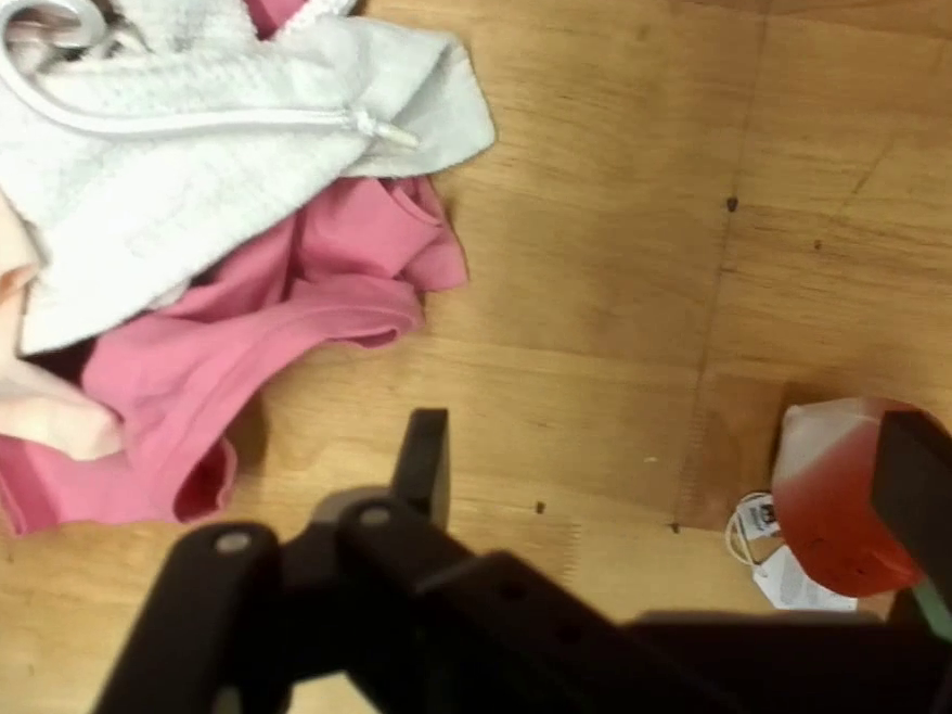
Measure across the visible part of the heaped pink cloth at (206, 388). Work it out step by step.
Real size ~ 22.7 cm
Opposite edges: (2, 509), (457, 241)
Size in pixels = sqrt((457 - 2)**2 + (509 - 241)**2) = 528 px
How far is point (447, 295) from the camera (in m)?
0.351
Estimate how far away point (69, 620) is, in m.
0.382
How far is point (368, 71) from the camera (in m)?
0.290
